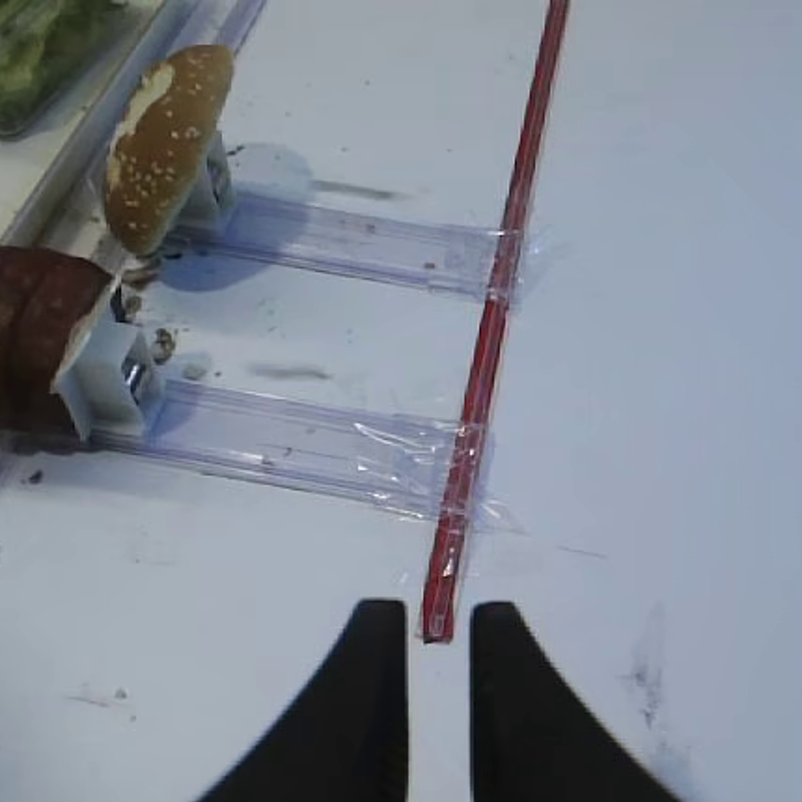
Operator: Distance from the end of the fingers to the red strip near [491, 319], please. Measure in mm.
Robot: 273 millimeters, roughly.
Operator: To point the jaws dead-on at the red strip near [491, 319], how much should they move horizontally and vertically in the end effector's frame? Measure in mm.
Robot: It's 23 millimeters to the right and 27 millimeters down.
